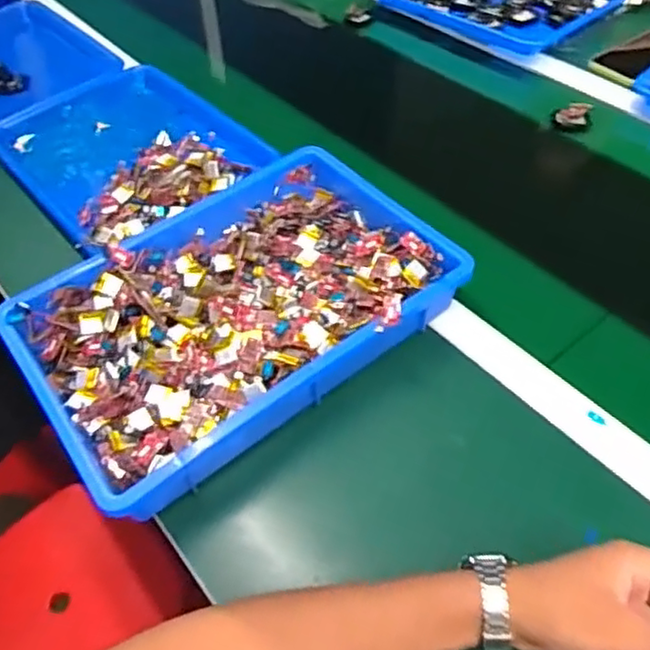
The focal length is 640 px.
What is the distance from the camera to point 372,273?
0.59 m

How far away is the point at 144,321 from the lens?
572 millimetres

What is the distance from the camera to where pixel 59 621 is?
76.1cm

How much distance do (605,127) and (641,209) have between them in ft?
1.60

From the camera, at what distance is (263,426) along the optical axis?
523 millimetres

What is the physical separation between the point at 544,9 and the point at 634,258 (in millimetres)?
539

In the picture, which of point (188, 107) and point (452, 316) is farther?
point (188, 107)

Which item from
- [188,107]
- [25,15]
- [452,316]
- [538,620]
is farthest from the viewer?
[25,15]

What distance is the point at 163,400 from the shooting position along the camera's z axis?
1.741 ft

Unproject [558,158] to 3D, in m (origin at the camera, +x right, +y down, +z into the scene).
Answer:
(0.468, -0.336, 1.288)

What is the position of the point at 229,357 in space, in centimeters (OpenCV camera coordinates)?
(-8.2, 2.8, 54.7)

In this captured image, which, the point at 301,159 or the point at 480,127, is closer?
the point at 301,159

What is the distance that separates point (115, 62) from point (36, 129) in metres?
0.17

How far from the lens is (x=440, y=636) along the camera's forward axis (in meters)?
0.40

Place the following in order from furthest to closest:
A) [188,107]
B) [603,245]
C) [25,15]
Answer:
[603,245]
[25,15]
[188,107]

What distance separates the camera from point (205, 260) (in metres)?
0.64

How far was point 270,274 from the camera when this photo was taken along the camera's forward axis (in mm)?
617

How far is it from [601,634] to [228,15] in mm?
1470

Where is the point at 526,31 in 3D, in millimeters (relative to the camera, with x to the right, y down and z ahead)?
(284, -414, 899)

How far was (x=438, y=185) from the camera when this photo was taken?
142.3 cm

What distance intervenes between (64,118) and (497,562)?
29.27 inches

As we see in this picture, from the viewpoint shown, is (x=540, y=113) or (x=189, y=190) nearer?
(x=189, y=190)

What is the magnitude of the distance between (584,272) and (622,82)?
0.56 m
